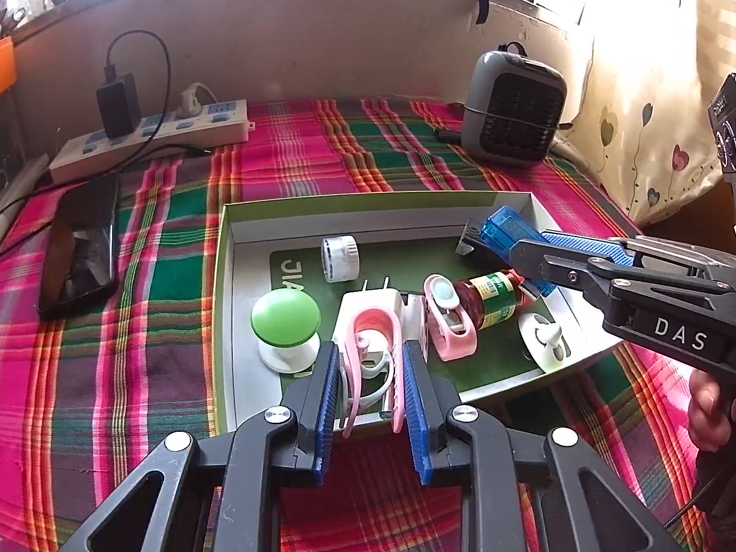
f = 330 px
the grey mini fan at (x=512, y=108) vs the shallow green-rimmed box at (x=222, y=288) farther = grey mini fan
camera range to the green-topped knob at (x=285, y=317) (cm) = 15
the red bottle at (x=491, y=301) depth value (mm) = 176
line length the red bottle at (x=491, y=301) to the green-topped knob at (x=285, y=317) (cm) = 11
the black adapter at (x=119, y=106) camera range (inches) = 10
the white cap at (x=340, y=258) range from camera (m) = 0.19
